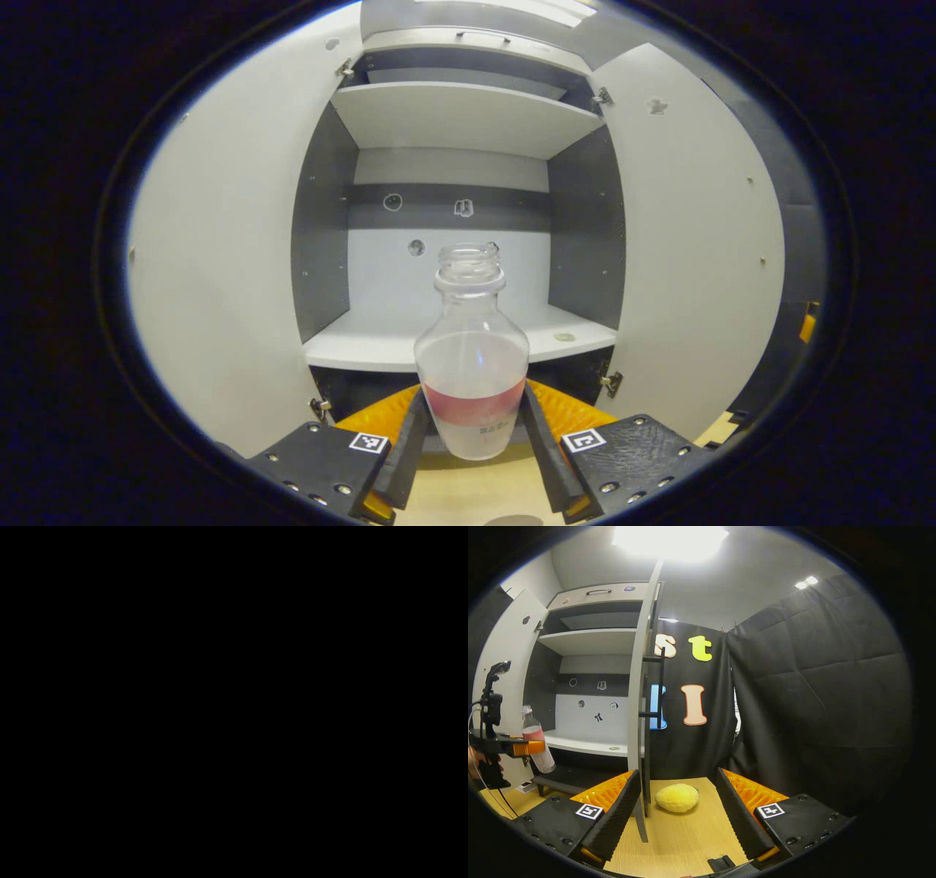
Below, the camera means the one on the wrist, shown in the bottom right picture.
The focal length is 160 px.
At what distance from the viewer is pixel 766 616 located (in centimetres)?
86.6

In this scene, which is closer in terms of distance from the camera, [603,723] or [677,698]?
[603,723]

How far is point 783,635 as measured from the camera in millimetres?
749

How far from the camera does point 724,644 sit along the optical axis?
125.7cm

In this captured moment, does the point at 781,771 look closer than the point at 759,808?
No

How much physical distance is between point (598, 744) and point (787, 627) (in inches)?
45.25

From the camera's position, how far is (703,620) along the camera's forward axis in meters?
1.329

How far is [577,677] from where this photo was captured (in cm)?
58.6

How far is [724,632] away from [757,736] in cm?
106.4

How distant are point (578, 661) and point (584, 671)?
74mm

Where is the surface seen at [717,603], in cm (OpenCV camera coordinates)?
(21.2, -117.0, 134.8)

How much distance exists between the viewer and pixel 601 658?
64.7cm

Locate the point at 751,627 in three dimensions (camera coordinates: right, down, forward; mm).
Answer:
(386, -621, 1003)

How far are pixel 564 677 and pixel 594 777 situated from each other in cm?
58.0

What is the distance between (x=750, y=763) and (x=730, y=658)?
883 mm

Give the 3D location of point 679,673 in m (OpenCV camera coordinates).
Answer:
(-0.146, -0.224, 1.046)

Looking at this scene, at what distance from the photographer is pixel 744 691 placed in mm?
1032

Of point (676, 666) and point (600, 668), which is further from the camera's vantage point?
point (676, 666)

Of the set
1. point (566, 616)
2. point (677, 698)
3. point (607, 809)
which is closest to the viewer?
point (607, 809)

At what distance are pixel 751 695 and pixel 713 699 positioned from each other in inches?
10.76

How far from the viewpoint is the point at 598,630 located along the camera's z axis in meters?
0.412

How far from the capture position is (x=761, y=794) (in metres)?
0.093

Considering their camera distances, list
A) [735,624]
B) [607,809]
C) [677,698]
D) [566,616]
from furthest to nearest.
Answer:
1. [735,624]
2. [677,698]
3. [566,616]
4. [607,809]
